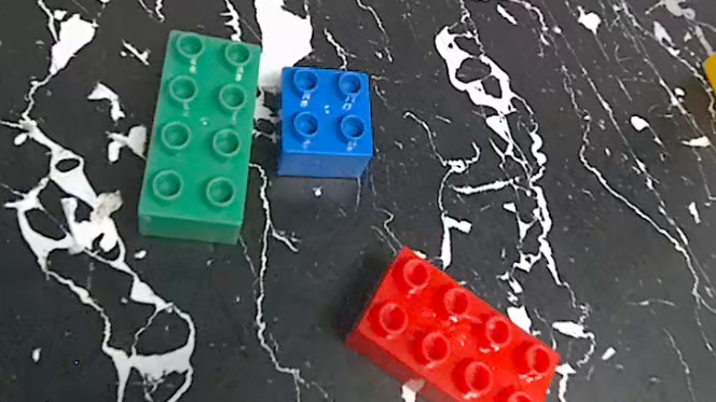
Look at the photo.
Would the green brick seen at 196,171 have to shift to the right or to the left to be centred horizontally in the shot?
right

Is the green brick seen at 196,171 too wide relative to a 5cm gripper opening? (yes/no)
no

